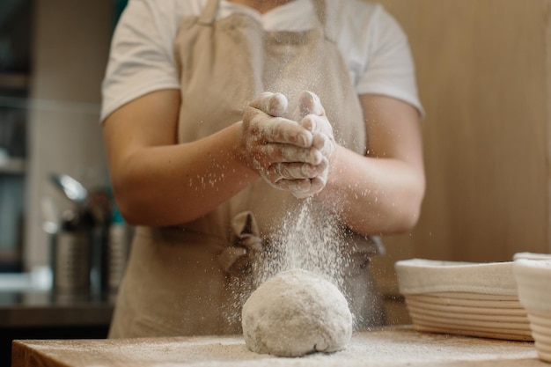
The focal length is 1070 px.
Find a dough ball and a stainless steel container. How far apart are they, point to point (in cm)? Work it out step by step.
Dough ball: pixel (297, 316), depth ≈ 134.2 cm
Stainless steel container: pixel (71, 260), depth ≈ 264.2 cm
Offset in the image plane ≈ 52.9 cm
Depth offset = 264.2 - 134.2 = 130.0 cm
Straight-line distance = √(offset in the image plane² + depth offset²) = √(52.9² + 130.0²) = 140.4 cm
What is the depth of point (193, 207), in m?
1.575
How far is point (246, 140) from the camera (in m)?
1.431
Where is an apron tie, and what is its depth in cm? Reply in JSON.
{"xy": [242, 245], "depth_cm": 158.9}
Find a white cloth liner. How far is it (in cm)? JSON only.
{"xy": [455, 277], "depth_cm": 146.6}
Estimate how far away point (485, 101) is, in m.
1.887
